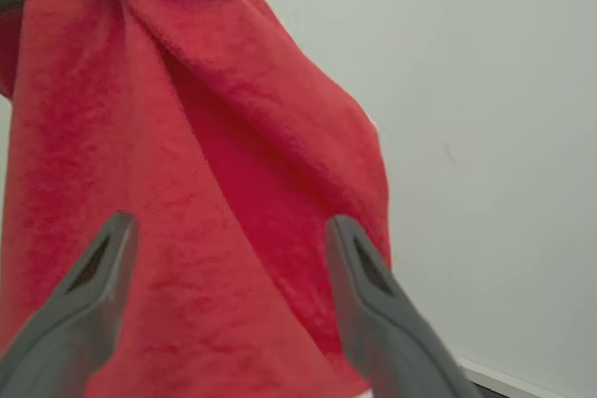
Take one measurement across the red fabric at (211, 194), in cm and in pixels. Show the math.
Actual span ≈ 11.2 cm
Edges: (4, 220), (383, 174)
Span in pixels = √((383 − 4)² + (220 − 174)²) = 382 px
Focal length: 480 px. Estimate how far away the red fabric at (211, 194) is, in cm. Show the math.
Depth = focal length × actual span ÷ span in pixels = 480 × 11.2 ÷ 382 = 14.1 cm
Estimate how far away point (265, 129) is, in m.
0.134
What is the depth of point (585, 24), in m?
0.412
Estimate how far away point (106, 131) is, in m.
0.141
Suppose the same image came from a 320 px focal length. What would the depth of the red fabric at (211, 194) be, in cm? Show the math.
Depth = focal length × actual span ÷ span in pixels = 320 × 11.2 ÷ 382 = 9.4 cm
